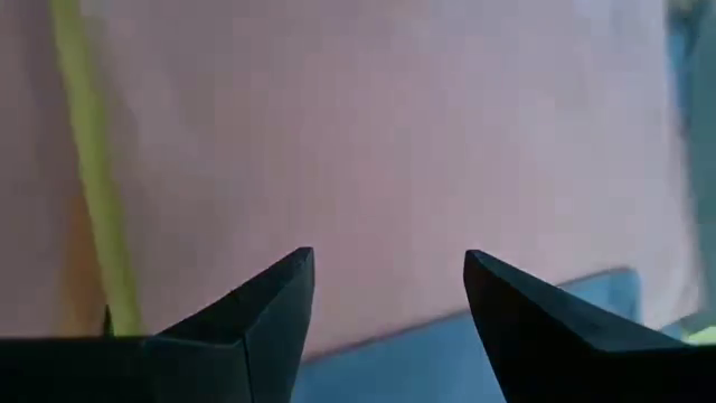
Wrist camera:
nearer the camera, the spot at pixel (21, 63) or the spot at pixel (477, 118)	The spot at pixel (21, 63)
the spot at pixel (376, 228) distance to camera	0.139 m
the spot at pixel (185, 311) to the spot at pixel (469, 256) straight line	0.087 m
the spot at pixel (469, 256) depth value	0.105 m
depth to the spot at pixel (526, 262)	0.171 m
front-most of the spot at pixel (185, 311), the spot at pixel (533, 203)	The spot at pixel (185, 311)
